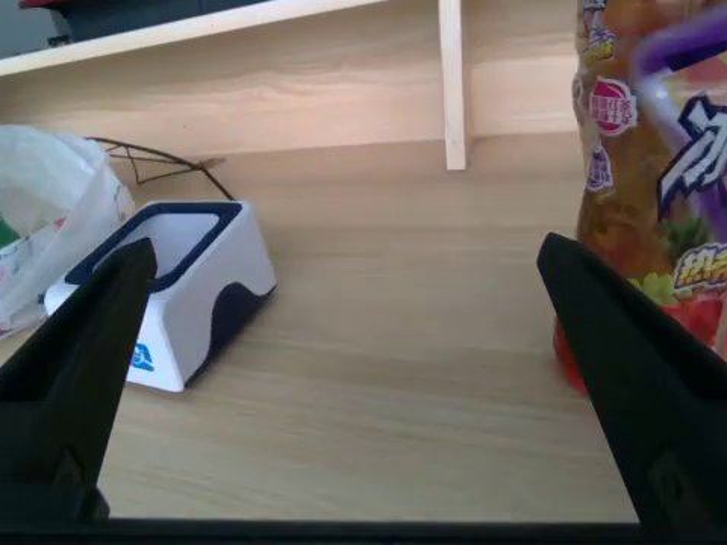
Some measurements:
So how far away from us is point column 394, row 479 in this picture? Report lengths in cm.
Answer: About 22.4 cm
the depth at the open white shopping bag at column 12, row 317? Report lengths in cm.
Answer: About 35.0 cm
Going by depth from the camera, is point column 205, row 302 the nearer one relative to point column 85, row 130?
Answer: Yes
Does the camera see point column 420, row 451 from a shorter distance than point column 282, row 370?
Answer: Yes
